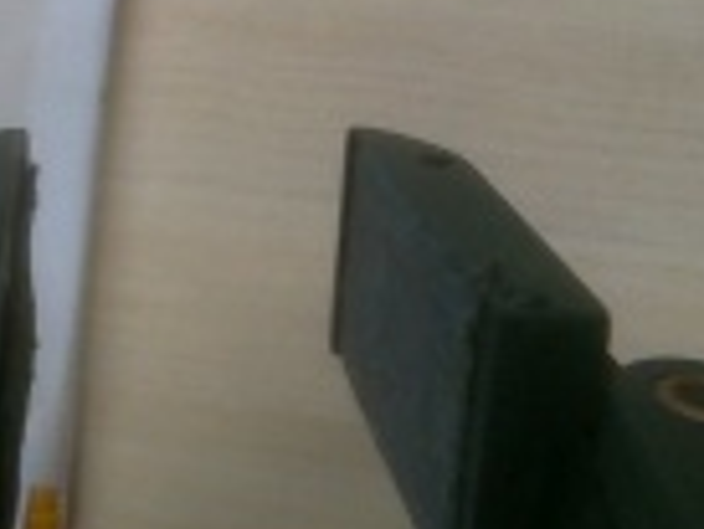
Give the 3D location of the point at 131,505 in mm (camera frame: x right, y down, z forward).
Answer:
(-30, 33, 153)

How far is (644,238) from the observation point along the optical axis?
151 millimetres

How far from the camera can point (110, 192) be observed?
0.16 metres

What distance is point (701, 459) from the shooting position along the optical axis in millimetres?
72

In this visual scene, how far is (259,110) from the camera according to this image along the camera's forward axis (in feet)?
0.51

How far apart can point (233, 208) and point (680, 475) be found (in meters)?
0.09

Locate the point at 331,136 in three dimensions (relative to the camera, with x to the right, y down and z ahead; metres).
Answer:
(-0.003, -0.017, 0.155)

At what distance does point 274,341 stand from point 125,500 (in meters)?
0.03

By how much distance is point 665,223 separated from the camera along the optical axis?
151 mm

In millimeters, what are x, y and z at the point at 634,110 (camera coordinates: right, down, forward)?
(35, -20, 152)

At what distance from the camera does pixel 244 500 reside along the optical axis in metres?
0.15

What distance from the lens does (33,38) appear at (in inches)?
6.24

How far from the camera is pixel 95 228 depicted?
157mm

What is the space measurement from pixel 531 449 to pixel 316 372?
76 millimetres

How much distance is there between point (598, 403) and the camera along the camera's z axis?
7.8 centimetres

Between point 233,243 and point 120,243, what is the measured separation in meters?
0.02

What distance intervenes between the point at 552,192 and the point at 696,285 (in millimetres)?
20
